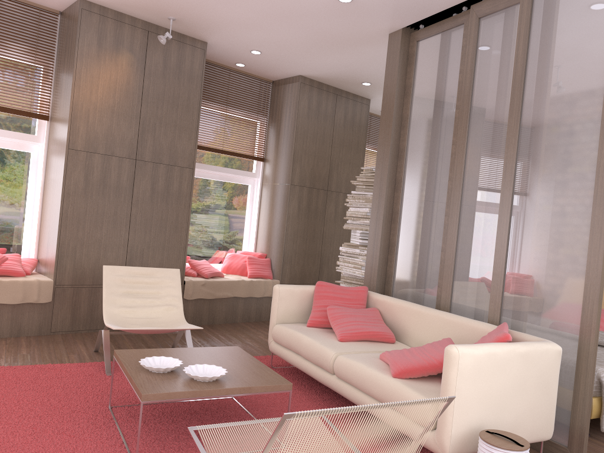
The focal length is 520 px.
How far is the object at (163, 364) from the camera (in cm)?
302.7
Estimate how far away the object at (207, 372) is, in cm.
295.0
